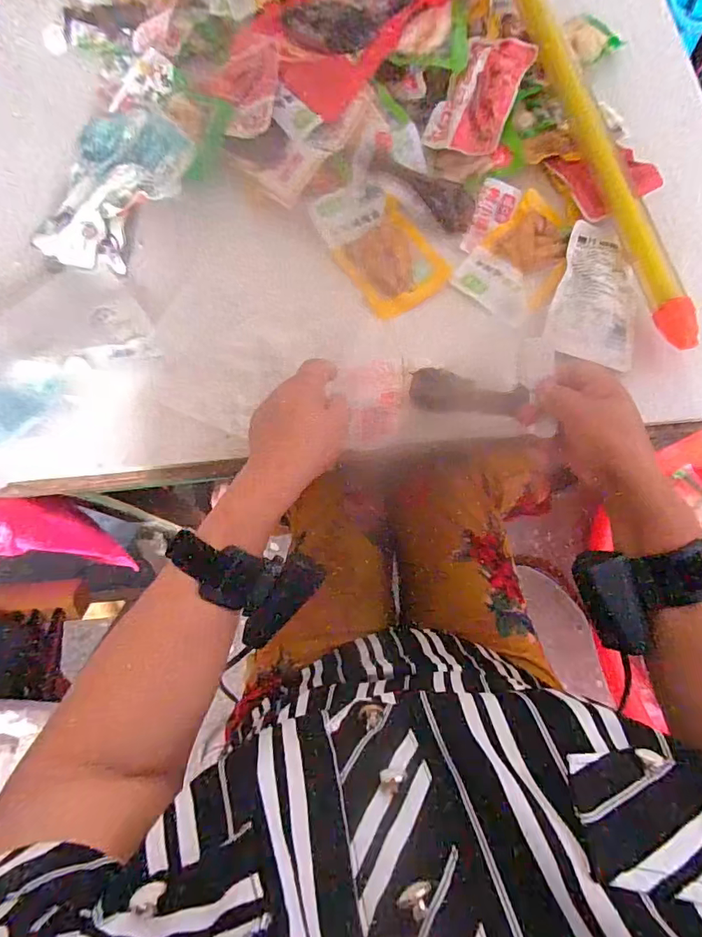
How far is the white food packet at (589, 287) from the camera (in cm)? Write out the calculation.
Endpoints: (589, 222), (589, 361)
Actual size ~ 12.8 cm
Apparent size = 361 - 222 = 139 px
Focal length ~ 470 px
Depth = focal length * actual size / apparent size = 470 * 12.8 / 139 = 43.3 cm
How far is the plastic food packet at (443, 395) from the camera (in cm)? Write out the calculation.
Endpoints: (334, 384), (553, 364)
Actual size ~ 18.3 cm
Apparent size = sqrt((553 - 334)**2 + (384 - 364)**2) = 220 px
Depth = focal length * actual size / apparent size = 470 * 18.3 / 220 = 39.1 cm
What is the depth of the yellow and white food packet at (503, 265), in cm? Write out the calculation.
Endpoints: (560, 217), (479, 306)
Actual size ~ 11.5 cm
Apparent size = sqrt((560 - 479)**2 + (306 - 217)**2) = 120 px
Depth = focal length * actual size / apparent size = 470 * 11.5 / 120 = 45.0 cm
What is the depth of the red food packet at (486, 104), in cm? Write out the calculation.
Endpoints: (508, 38), (457, 153)
Actual size ~ 12.5 cm
Apparent size = sqrt((508 - 457)**2 + (153 - 38)**2) = 126 px
Depth = focal length * actual size / apparent size = 470 * 12.5 / 126 = 46.6 cm
